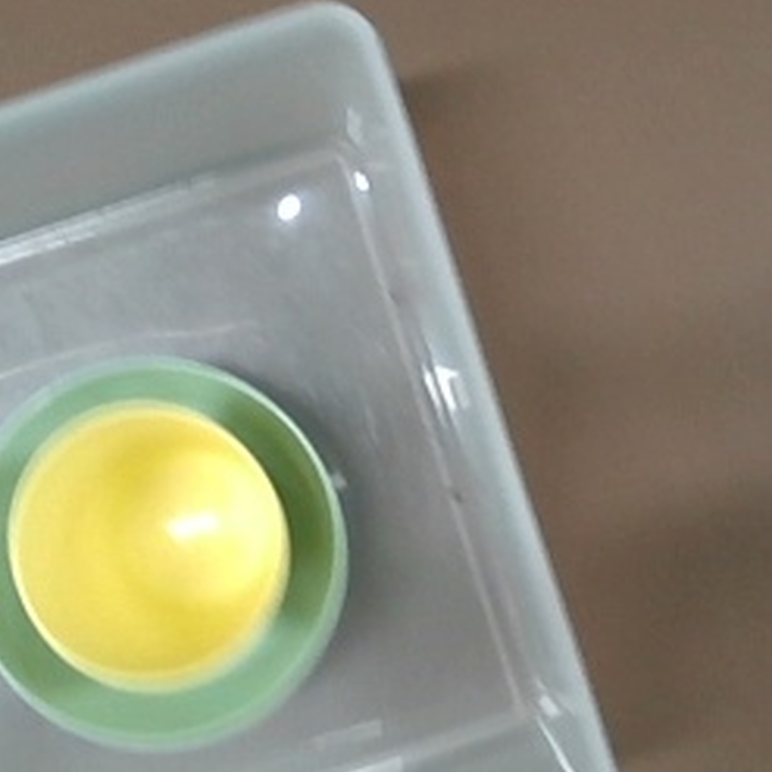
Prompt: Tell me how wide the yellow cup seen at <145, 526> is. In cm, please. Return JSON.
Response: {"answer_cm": 8.1}

